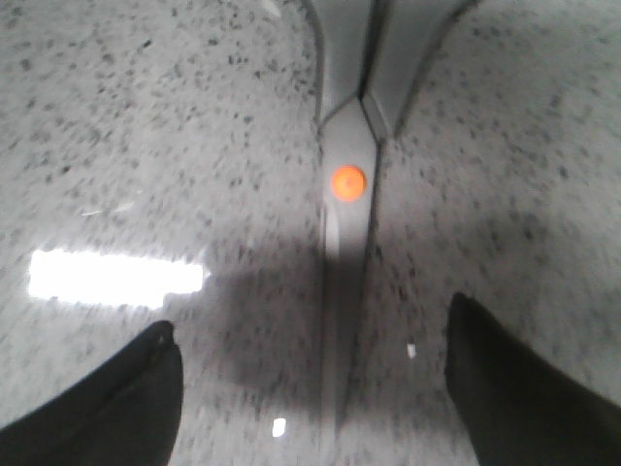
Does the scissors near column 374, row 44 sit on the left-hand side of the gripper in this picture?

no

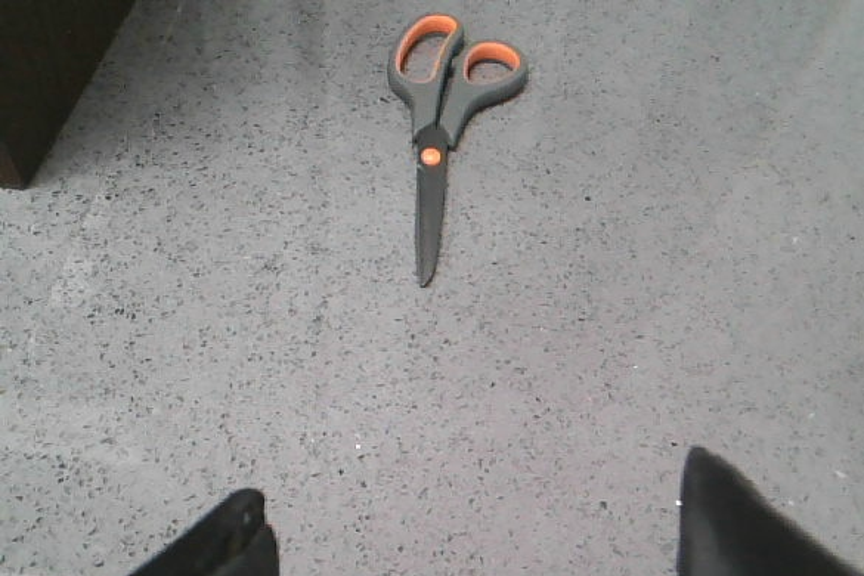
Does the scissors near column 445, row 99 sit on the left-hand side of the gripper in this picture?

yes

